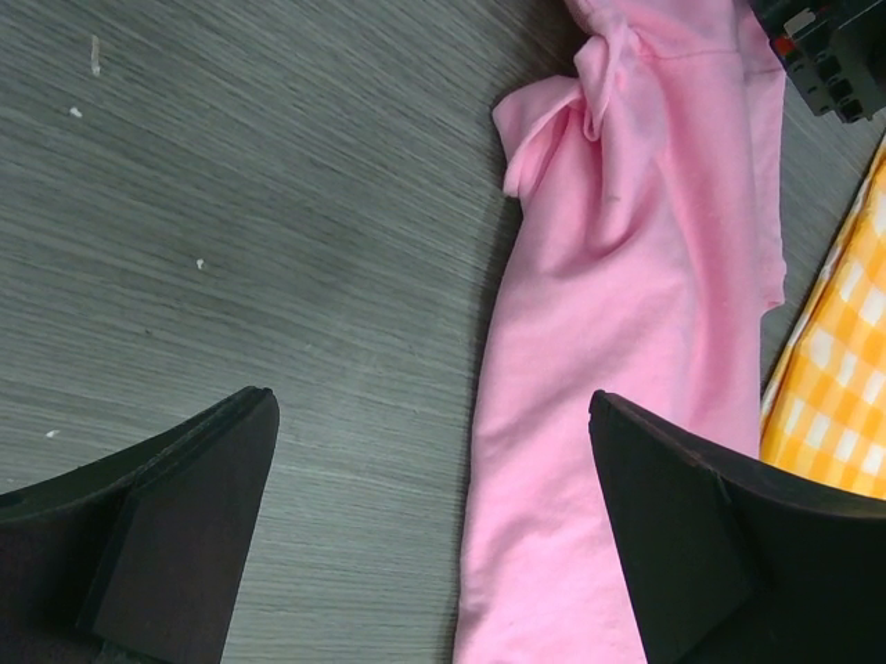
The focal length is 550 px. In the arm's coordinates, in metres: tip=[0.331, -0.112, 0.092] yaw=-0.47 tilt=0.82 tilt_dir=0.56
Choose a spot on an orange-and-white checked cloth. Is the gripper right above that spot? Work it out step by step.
Orange-and-white checked cloth: pixel (825, 393)
Where the gripper would land: (340, 347)
Error right in the picture ≈ 0.356 m
Error up in the picture ≈ -0.072 m
Picture right, in the arm's axes = (cos(yaw), sin(yaw)) = (cos(-0.47), sin(-0.47)) = (0.892, -0.453)
Picture up, in the arm's axes = (-sin(yaw), cos(yaw)) = (0.453, 0.892)
Move = error right × picture right + error up × picture up = 0.356 × (0.892, -0.453) + (-0.072) × (0.453, 0.892) = (0.285, -0.225) m
Goal = tip + move = (0.331, -0.112) + (0.285, -0.225) = (0.616, -0.337) m
Distance to move = √(0.285² + (-0.225)²) = 0.363 m
Lined up (within 0.02 m)? 0.363 ≥ 0.02, so no
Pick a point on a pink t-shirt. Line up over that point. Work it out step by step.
Pink t-shirt: pixel (644, 275)
Where the gripper would land: (340, 347)
Error right in the picture ≈ 0.116 m
Error up in the picture ≈ 0.028 m
Picture right, in the arm's axes = (cos(yaw), sin(yaw)) = (cos(-0.47), sin(-0.47)) = (0.892, -0.453)
Picture up, in the arm's axes = (-sin(yaw), cos(yaw)) = (0.453, 0.892)
Move = error right × picture right + error up × picture up = 0.116 × (0.892, -0.453) + 0.028 × (0.453, 0.892) = (0.116, -0.028) m
Goal = tip + move = (0.331, -0.112) + (0.116, -0.028) = (0.447, -0.140) m
Distance to move = √(0.116² + (-0.028)²) = 0.119 m
Lined up before the move (within 0.02 m)? 0.119 ≥ 0.02, so no
